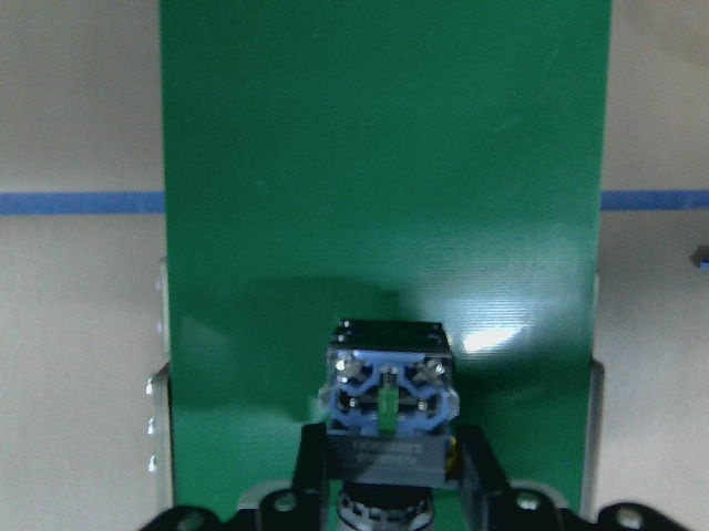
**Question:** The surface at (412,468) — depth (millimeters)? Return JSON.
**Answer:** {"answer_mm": 141}

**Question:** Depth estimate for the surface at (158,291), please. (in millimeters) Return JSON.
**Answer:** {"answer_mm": 241}

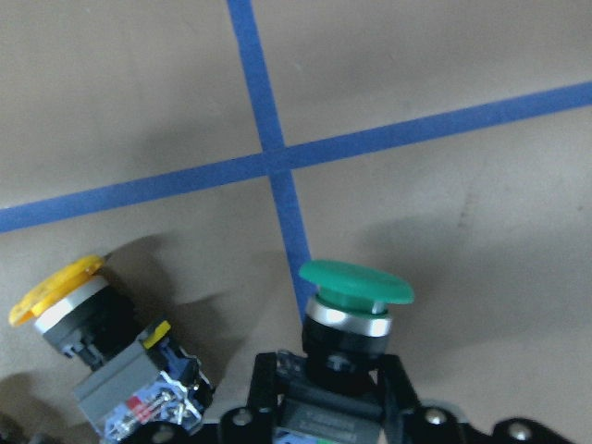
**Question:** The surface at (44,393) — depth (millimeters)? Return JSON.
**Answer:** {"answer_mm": 184}

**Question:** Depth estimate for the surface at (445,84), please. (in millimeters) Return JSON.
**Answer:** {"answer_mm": 184}

